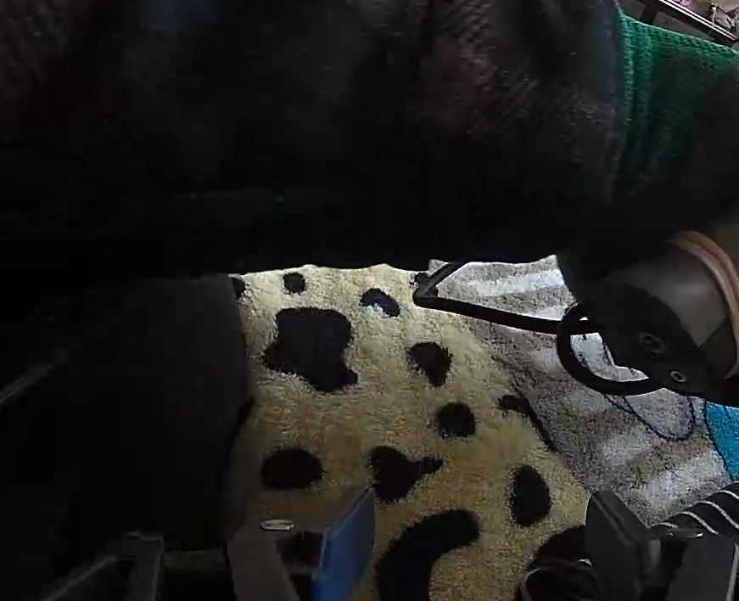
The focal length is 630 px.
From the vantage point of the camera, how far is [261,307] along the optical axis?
0.234m

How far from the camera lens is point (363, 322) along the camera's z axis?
0.237m

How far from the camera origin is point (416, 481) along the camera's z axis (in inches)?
7.27

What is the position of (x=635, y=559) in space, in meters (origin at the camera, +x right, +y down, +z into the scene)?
(0.040, 0.039, 0.084)

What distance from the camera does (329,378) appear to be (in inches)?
8.36

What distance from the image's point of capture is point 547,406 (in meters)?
0.224

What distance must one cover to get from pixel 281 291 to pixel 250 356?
3.8cm

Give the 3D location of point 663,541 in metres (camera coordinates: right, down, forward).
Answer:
(0.044, 0.037, 0.083)

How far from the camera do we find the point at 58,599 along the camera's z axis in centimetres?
7.0

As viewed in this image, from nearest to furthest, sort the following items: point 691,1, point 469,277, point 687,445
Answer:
point 687,445 → point 469,277 → point 691,1

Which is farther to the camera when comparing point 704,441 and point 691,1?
point 691,1

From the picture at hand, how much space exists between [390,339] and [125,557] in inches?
6.26

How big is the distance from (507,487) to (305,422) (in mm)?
67

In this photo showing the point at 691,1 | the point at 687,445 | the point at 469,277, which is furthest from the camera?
the point at 691,1

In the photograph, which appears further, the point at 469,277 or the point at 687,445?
the point at 469,277

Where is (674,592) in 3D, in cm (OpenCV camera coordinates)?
(3.8, 3.7, 6.7)

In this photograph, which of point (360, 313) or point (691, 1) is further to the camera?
point (691, 1)

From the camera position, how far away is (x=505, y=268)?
297 mm

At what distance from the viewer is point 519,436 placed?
208 mm

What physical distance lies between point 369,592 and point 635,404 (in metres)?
0.140

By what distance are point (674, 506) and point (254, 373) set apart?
0.504 feet

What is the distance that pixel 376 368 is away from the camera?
0.721 feet

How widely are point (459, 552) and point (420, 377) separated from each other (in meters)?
0.069
